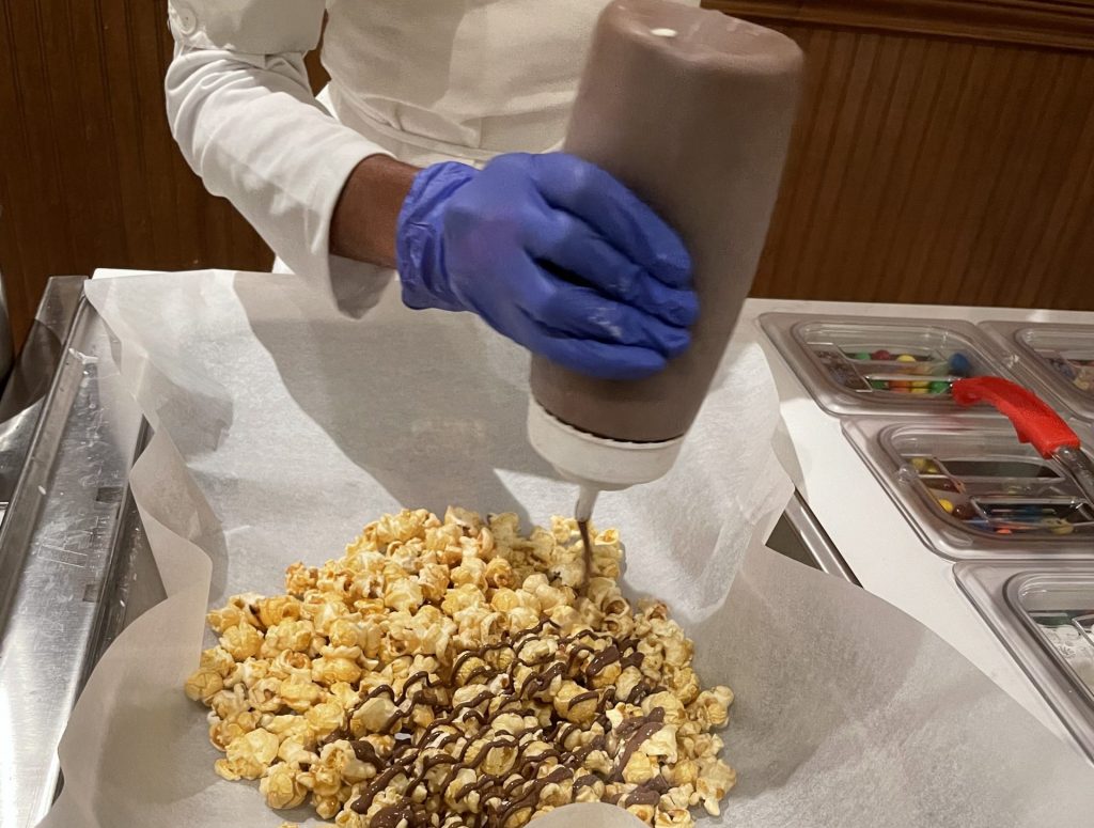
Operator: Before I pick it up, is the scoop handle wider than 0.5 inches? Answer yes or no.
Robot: Yes.
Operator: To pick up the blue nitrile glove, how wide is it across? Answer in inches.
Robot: 3.7 inches.
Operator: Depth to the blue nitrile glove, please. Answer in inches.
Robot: 29.9 inches.
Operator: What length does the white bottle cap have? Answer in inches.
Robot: 2.9 inches.
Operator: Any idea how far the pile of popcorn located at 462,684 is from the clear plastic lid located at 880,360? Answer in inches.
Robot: 16.6 inches.
